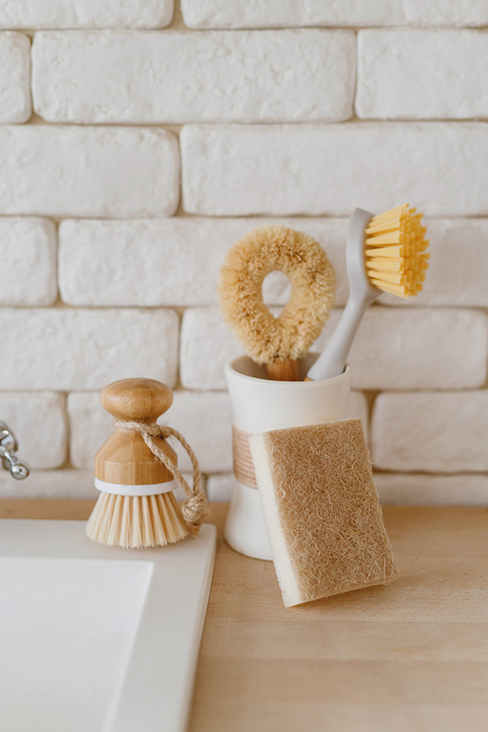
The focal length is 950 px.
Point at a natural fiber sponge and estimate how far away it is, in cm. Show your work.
Pixel: (322, 510)
Opposite edges: (301, 427), (341, 591)
Span in pixels = √((341 - 301)² + (591 - 427)²) = 169 px
Physical span ≈ 9.4 cm
Depth = focal length · physical span / span in pixels = 950 · 9.4 / 169 = 52.8 cm
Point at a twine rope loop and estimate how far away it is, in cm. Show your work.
Pixel: (194, 495)
Opposite edges: (144, 422), (204, 517)
Span in pixels = √((204 - 144)² + (517 - 422)²) = 112 px
Physical span ≈ 6.8 cm
Depth = focal length · physical span / span in pixels = 950 · 6.8 / 112 = 57.7 cm
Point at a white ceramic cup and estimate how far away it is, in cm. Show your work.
Pixel: (267, 416)
Opposite edges: (235, 548), (309, 353)
Span in pixels = √((309 - 235)² + (548 - 353)²) = 209 px
Physical span ≈ 12.4 cm
Depth = focal length · physical span / span in pixels = 950 · 12.4 / 209 = 56.4 cm
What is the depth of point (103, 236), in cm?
64.0
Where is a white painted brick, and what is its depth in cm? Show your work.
Pixel: (194, 75)
Opposite edges: (32, 77), (355, 75)
Span in pixels = √((355 - 32)² + (77 - 75)²) = 323 px
Physical span ≈ 21.1 cm
Depth = focal length · physical span / span in pixels = 950 · 21.1 / 323 = 62.1 cm
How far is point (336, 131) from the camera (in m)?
0.627
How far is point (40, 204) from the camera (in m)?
0.639
